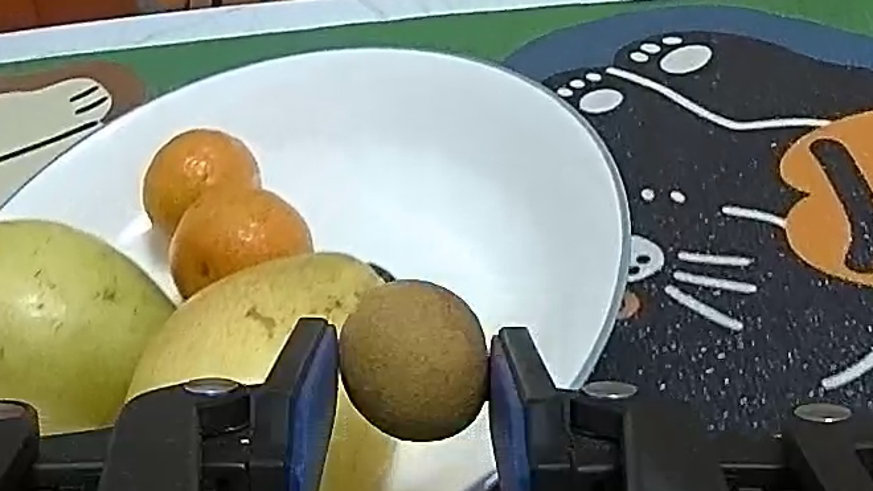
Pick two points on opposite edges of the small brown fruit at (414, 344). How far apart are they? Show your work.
Real size ≈ 2.3 cm
Opposite edges: (414, 279), (414, 442)
Size in pixels = 442 - 279 = 163 px
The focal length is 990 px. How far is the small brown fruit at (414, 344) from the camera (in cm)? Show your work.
Depth = focal length · real size / size in pixels = 990 · 2.3 / 163 = 14.0 cm
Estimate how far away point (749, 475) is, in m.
0.089
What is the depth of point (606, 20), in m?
0.400
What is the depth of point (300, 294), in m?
0.216
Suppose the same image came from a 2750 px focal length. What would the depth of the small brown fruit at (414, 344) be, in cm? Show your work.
Depth = focal length · real size / size in pixels = 2750 · 2.3 / 163 = 38.8 cm
